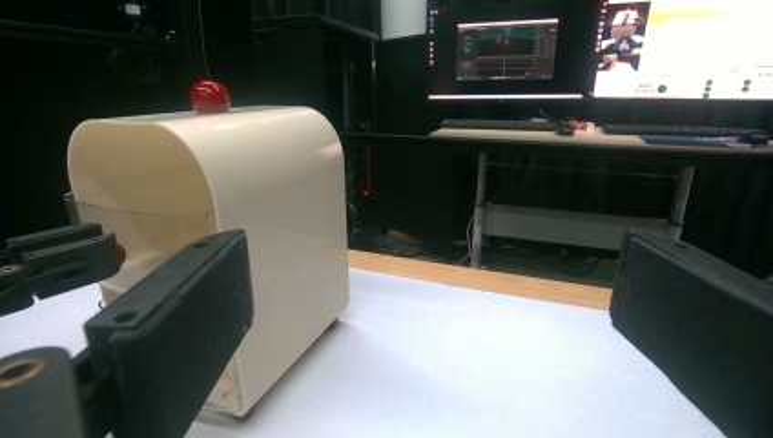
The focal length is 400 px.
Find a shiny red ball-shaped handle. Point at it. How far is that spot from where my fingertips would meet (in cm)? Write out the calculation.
Where the fingertips would meet: at (419, 242), depth ≈ 11.2 cm
Shiny red ball-shaped handle: at (210, 95), depth ≈ 27.1 cm
Forward = object depth - fingertip depth = 27.1 - 11.2 = 15.9 cm
Right of the fingertips ≈ -13.1 cm
Down from the fingertips ≈ -9.1 cm
Total distance = sqrt(forward^2 + right^2 + down^2) = sqrt(15.9^2 + (-13.1)^2 + (-9.1)^2) = 22.5 cm
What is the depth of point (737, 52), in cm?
131.4
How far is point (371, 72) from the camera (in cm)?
216.9
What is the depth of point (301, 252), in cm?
31.0
